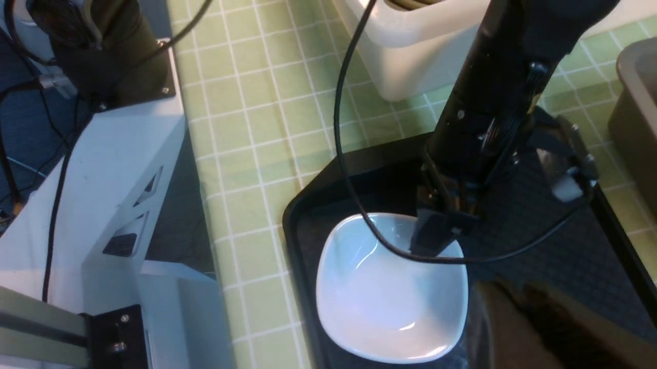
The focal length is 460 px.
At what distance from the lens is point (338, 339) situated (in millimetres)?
362

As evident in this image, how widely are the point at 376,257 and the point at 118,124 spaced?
0.303 meters

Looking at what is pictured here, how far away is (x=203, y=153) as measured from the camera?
1.510ft

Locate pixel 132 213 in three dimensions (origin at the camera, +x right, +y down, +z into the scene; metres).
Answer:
(-0.224, 0.023, 0.511)

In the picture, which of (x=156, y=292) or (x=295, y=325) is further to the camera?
(x=156, y=292)

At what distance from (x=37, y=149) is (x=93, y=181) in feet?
3.064

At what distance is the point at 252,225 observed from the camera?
1.404ft

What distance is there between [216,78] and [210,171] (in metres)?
0.110

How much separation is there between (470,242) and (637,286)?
0.144 metres

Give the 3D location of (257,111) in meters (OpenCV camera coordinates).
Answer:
(-0.081, -0.083, 0.476)

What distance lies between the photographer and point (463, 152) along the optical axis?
32.4cm

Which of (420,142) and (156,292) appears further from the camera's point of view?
(156,292)

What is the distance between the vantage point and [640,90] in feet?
1.233

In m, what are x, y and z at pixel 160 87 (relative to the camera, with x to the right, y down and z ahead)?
(-0.186, -0.111, 0.491)

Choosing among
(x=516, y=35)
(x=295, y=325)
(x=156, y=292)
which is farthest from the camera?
(x=156, y=292)

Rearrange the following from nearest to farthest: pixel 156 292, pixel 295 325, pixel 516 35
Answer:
pixel 516 35 → pixel 295 325 → pixel 156 292

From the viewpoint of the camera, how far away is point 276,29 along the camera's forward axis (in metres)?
0.519

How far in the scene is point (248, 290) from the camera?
0.404 m

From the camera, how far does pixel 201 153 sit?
46.0 cm

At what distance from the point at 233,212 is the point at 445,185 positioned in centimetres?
20.1

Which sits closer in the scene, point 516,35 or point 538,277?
point 516,35

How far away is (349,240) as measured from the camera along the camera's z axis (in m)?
0.409

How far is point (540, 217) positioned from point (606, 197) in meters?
0.064
